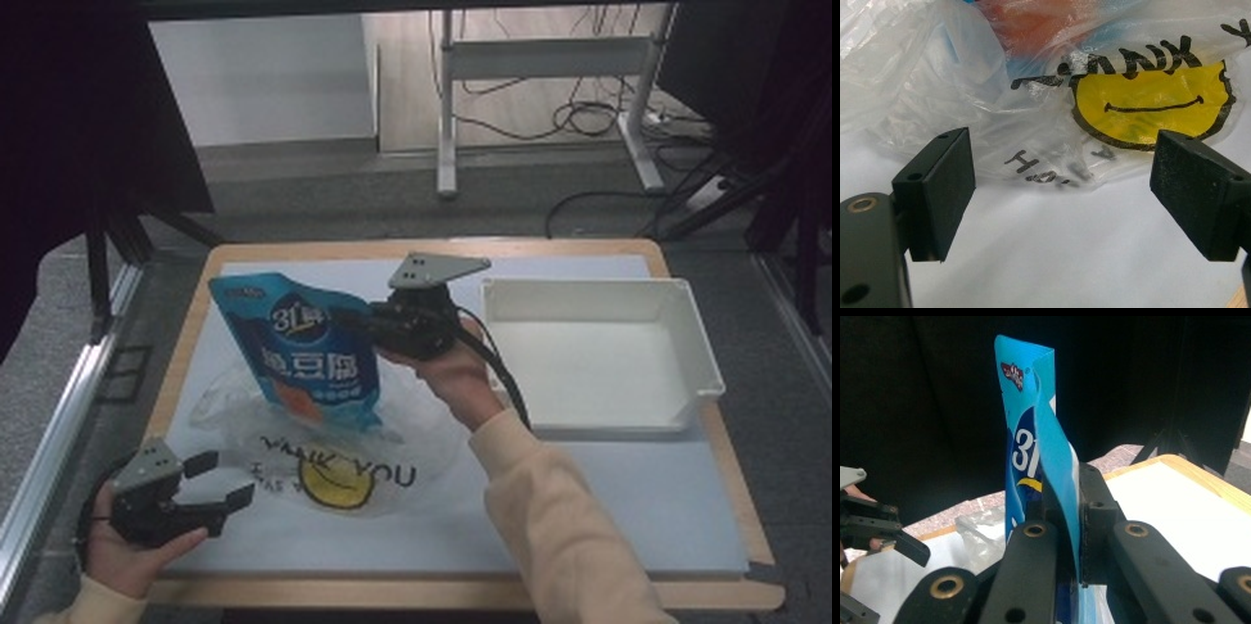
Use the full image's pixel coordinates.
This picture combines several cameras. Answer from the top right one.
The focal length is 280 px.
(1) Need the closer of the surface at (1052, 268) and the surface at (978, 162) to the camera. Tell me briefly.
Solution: It looks like the surface at (1052, 268) is nearer.
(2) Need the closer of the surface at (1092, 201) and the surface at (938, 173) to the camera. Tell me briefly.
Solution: It looks like the surface at (938, 173) is nearer.
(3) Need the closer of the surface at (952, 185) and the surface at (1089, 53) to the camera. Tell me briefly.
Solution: It looks like the surface at (952, 185) is nearer.
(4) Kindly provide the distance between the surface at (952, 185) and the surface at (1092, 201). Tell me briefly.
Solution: My estimate is 10.1 cm.
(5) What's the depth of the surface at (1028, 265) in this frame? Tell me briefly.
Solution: 14.4 cm, roughly.
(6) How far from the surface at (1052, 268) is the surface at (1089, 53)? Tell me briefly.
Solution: I get 11.5 cm.
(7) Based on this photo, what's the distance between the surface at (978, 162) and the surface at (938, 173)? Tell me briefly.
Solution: Somewhere around 9.8 cm.
